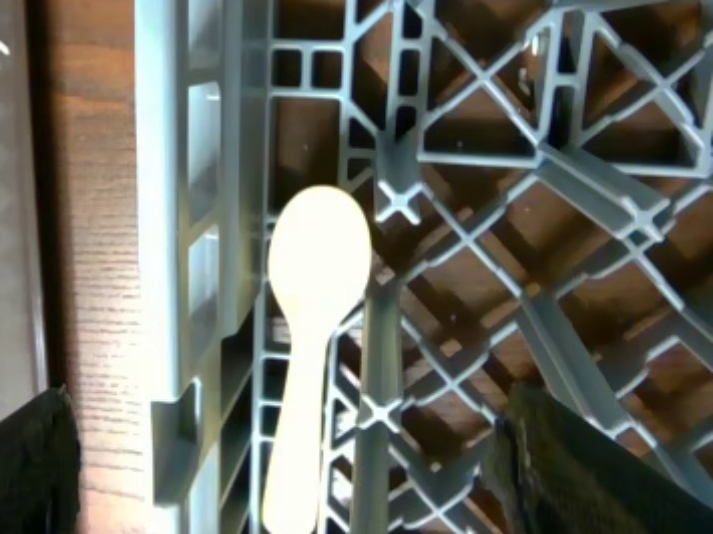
[request] What is the distance that the fingertips are from the yellow spoon at column 320, row 247? Reply in plain English.
[reply] About 115 mm.
